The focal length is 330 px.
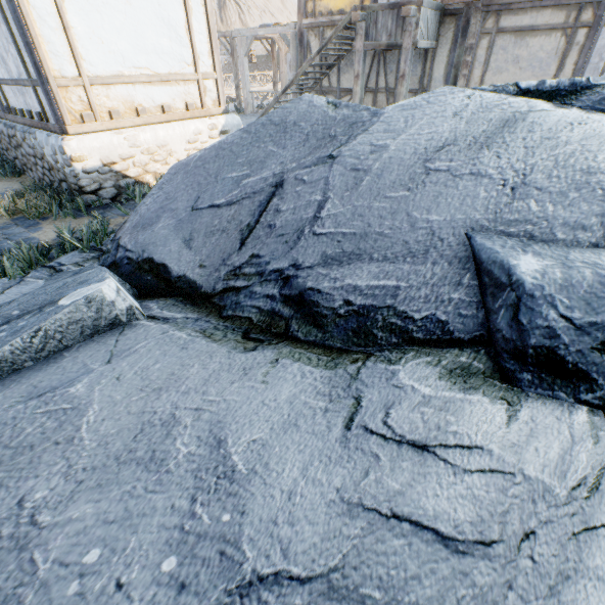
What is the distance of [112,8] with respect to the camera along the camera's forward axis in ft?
15.2

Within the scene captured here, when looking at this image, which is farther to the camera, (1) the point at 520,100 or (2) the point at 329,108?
(2) the point at 329,108

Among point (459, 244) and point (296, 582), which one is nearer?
point (296, 582)

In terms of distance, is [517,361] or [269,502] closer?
[269,502]

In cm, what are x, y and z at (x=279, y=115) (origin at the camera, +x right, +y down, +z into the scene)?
(-22, -176, 303)

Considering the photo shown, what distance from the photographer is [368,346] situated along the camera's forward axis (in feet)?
7.44

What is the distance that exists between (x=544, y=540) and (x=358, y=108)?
10.1 ft

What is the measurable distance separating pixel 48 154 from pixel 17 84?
3.99 feet

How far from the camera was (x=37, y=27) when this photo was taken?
4.13m

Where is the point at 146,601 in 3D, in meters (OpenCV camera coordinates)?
(-0.61, 1.16, 1.30)

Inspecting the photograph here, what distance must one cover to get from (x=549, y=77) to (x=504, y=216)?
9789 millimetres

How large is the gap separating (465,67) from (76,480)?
12.5 metres

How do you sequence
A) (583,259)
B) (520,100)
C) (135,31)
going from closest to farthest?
(583,259) → (520,100) → (135,31)

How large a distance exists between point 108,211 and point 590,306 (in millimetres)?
5793

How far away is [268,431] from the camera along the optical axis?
1792mm

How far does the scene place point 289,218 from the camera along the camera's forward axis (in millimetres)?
2596

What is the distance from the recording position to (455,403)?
185 centimetres

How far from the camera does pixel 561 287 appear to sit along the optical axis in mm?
1826

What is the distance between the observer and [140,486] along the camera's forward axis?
62.3 inches

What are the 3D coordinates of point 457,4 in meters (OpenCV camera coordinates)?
(4.25, -8.18, 8.79)

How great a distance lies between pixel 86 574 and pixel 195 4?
24.4ft

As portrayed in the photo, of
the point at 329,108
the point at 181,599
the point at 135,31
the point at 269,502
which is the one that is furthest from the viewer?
the point at 135,31

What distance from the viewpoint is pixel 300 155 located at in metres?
2.81
